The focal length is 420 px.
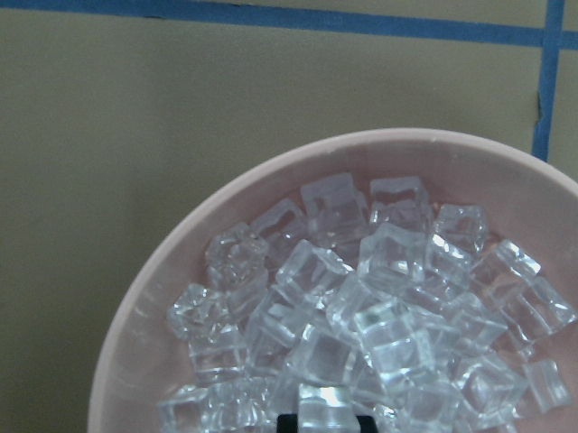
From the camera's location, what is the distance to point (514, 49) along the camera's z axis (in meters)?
0.226

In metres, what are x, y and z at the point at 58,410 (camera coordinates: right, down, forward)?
(-0.126, 0.107, 0.226)

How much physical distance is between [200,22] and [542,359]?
0.230 m

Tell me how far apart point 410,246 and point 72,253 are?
17.0cm

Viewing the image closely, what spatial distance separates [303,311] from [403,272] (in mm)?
45

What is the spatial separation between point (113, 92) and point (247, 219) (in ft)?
0.338

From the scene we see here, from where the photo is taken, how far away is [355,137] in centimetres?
12.6

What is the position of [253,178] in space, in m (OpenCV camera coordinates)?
(-0.011, -0.011, 0.125)

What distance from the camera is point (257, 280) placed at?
0.180m

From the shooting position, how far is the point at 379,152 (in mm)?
142

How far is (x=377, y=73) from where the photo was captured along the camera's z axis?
22.1 centimetres

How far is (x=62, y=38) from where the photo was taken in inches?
8.13

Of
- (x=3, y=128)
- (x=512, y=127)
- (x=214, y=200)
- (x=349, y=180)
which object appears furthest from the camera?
(x=512, y=127)

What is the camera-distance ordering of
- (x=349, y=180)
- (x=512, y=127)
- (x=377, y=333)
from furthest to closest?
(x=512, y=127), (x=349, y=180), (x=377, y=333)

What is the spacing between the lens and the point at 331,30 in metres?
0.217

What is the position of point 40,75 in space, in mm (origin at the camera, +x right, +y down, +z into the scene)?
(-125, -70, 207)

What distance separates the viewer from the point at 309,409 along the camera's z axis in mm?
140

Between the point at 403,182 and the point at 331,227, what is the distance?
0.036m

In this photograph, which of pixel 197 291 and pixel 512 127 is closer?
pixel 197 291

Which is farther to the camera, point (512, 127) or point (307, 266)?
point (512, 127)

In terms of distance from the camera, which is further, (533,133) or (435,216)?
(533,133)

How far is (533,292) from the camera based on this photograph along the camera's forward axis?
183 millimetres

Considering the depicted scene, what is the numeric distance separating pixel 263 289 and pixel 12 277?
0.454 feet
